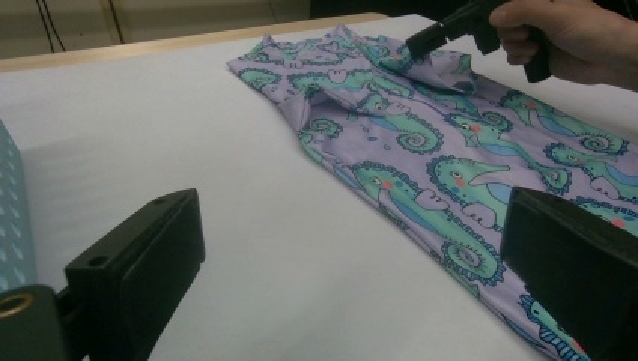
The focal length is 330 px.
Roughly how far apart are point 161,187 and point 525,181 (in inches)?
10.33

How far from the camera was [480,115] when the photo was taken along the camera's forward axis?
0.35 m

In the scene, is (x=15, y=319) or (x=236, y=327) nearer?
(x=15, y=319)

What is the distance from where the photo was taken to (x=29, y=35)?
3.598 feet

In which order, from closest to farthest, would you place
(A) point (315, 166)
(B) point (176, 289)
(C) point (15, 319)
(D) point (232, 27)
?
1. (C) point (15, 319)
2. (B) point (176, 289)
3. (A) point (315, 166)
4. (D) point (232, 27)

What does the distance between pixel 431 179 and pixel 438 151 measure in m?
0.04

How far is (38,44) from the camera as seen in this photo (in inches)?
44.26

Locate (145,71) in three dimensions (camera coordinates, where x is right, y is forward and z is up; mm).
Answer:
(-185, 345, 116)

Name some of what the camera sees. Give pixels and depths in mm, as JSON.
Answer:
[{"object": "garment", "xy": [422, 151], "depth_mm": 282}]

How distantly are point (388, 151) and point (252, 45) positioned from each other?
26.0cm

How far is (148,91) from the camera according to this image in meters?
0.31

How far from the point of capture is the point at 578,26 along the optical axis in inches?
11.16

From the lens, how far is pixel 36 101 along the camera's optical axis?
282mm

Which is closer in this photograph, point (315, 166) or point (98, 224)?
point (98, 224)

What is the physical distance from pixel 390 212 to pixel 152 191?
0.16 meters

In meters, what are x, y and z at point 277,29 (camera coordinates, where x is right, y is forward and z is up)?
(-0.073, 0.561, 0.261)

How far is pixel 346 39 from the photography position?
0.45 metres

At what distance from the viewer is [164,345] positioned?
147mm
